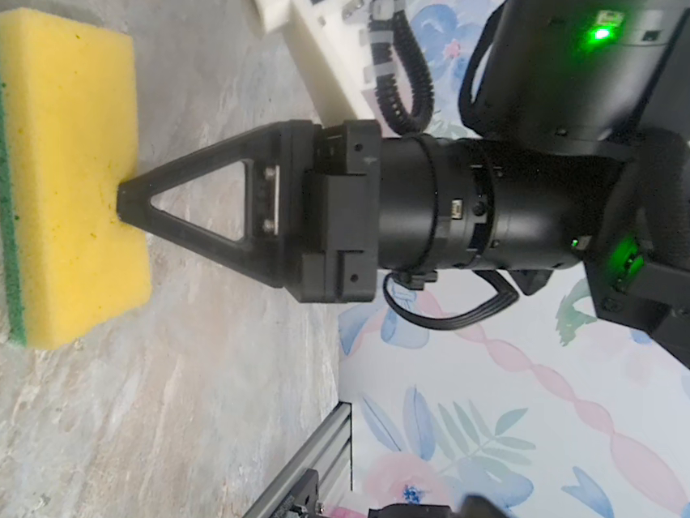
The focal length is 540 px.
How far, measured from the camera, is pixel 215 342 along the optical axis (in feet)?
1.22

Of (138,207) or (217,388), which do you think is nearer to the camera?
(138,207)

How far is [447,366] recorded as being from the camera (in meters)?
0.79

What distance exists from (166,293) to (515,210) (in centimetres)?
18.1

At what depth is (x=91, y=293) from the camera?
8.05 inches

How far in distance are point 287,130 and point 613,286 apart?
0.463 ft

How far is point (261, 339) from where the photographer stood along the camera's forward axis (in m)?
0.46

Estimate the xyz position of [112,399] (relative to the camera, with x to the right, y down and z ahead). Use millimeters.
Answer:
(-113, 65, 252)

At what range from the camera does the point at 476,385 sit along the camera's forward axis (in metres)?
0.78

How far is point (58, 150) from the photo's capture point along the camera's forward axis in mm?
184

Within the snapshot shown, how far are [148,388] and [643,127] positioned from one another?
24.5 cm

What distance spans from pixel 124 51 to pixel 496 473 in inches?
27.74

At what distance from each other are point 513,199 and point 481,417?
0.57 m

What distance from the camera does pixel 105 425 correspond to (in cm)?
24.8

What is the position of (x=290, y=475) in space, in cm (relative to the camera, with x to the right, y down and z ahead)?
(-5.6, 18.9, 53.1)

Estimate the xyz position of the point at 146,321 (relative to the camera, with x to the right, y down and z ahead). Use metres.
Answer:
(-0.107, 0.033, 0.282)

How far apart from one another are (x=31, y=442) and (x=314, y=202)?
0.475ft

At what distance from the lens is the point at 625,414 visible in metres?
0.75

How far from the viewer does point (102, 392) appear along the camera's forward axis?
0.803 feet

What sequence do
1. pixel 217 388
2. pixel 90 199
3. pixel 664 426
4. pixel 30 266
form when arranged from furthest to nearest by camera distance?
1. pixel 664 426
2. pixel 217 388
3. pixel 90 199
4. pixel 30 266

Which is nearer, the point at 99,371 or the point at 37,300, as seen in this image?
the point at 37,300

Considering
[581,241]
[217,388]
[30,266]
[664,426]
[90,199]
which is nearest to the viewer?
[30,266]

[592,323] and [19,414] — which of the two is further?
[592,323]
